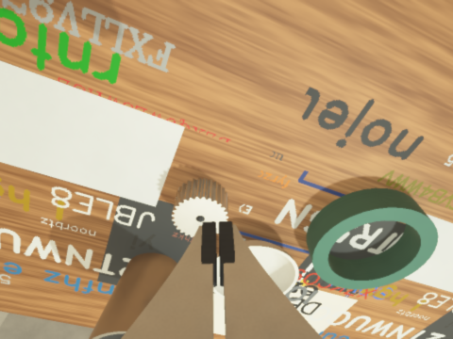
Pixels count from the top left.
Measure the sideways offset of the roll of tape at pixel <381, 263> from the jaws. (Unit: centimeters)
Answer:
15.3 to the right
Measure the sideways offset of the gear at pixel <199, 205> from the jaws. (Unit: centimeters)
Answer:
1.3 to the left
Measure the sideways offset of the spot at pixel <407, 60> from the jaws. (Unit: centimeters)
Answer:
12.0 to the right
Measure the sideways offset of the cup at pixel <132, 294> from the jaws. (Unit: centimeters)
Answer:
7.0 to the left
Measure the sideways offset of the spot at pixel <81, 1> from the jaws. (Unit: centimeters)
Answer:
7.2 to the left
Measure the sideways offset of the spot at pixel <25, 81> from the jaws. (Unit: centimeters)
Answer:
12.0 to the left
